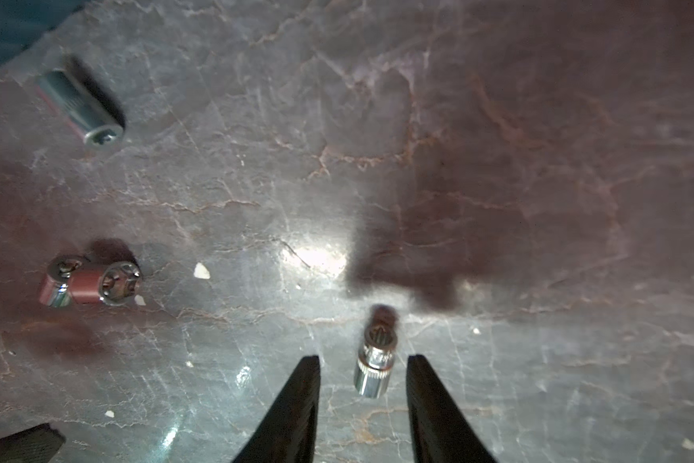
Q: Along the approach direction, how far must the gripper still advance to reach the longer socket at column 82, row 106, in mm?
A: That'd be 43 millimetres.
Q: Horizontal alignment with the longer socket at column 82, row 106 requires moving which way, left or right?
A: Should be left.
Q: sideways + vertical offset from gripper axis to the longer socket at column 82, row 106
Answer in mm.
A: Shift 104 millimetres left and 78 millimetres up.
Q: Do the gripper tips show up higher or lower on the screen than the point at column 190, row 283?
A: The gripper tips are lower in the picture.
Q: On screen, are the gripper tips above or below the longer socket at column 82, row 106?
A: In the shot, the gripper tips are below the longer socket at column 82, row 106.
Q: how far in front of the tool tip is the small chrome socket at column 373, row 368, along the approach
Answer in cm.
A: Something like 0.9 centimetres.
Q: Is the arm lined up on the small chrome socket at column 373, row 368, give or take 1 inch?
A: yes
